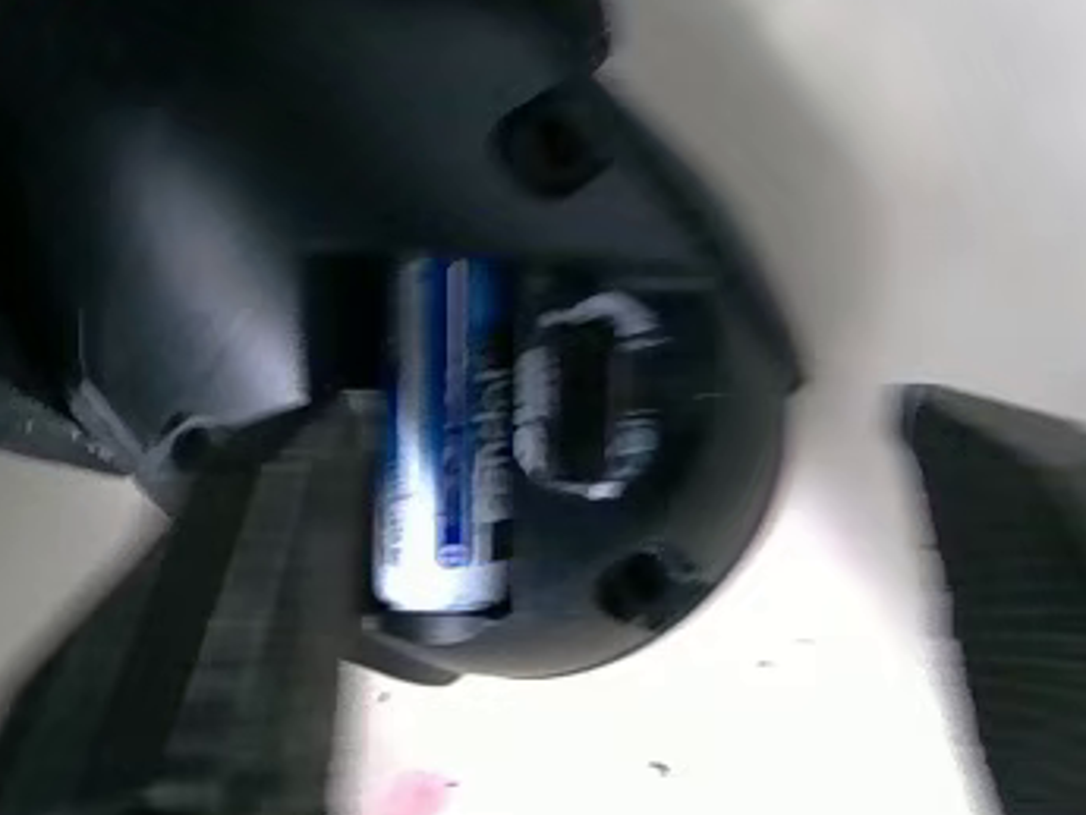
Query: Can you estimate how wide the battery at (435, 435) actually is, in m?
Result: 0.012 m
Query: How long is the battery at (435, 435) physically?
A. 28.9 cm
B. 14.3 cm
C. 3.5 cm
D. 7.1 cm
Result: C.
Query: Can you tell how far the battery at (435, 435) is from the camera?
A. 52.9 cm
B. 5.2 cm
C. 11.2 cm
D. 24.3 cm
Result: C.
